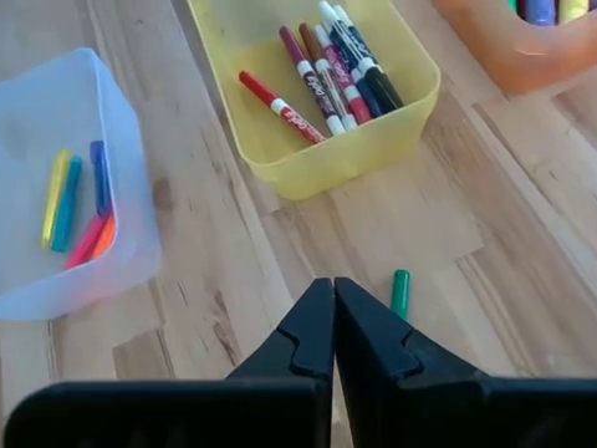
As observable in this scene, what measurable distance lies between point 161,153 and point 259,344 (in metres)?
0.182

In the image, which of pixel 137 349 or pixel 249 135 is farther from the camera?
pixel 249 135

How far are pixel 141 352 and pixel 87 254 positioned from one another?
91 millimetres

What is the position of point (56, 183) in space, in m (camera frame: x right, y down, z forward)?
(-0.205, -0.034, 0.337)

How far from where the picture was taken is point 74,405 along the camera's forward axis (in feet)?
0.114

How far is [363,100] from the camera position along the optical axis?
30.4cm

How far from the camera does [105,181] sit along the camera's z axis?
0.326 metres

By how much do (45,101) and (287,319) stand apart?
1.167 feet

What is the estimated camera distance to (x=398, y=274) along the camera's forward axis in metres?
0.252

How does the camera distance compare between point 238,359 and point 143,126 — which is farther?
point 143,126

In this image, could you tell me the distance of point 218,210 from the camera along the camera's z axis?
12.06 inches

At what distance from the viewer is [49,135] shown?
0.364 meters

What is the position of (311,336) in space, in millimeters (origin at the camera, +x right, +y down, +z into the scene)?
(2, 20, 71)

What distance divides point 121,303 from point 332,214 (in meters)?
0.167

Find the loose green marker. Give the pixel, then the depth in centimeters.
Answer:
(401, 293), 24.7 centimeters

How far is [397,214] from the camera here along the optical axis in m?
0.275

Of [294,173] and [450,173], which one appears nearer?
[294,173]

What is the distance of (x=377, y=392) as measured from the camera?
0.065 m
